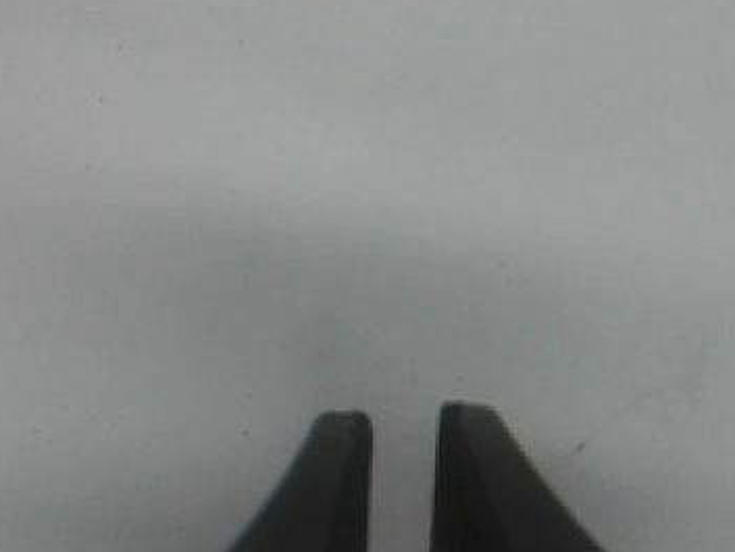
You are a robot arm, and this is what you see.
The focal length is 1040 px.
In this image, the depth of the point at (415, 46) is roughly 9.1 inches.
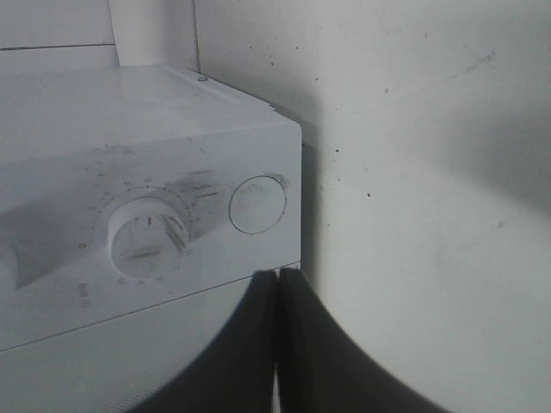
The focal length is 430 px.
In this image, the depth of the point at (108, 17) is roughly 35.4 inches.
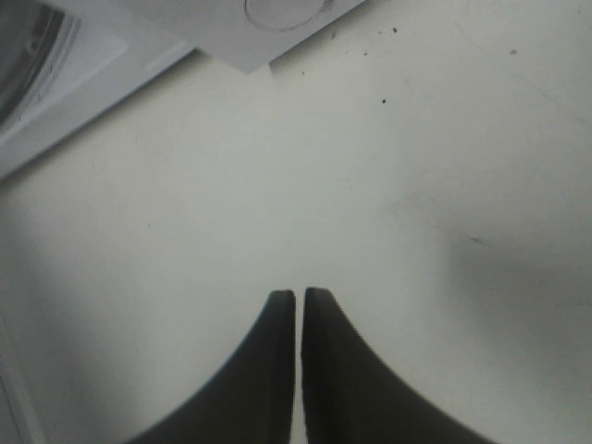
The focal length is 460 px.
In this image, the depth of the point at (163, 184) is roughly 11.4 inches.
